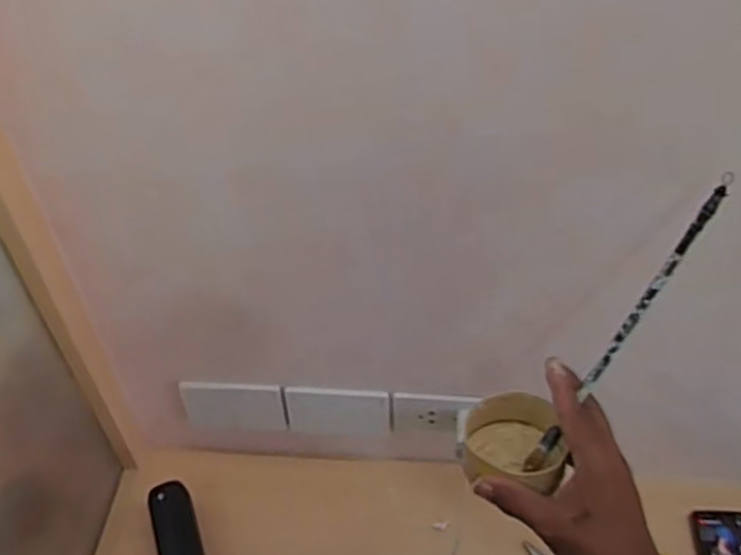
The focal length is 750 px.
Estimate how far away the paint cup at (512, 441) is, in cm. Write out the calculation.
Endpoints: (461, 451), (567, 451)
Physical span ≈ 8.6 cm
Apparent span = 567 − 461 = 106 px
Depth = focal length × physical span ÷ apparent span = 750 × 8.6 ÷ 106 = 60.8 cm
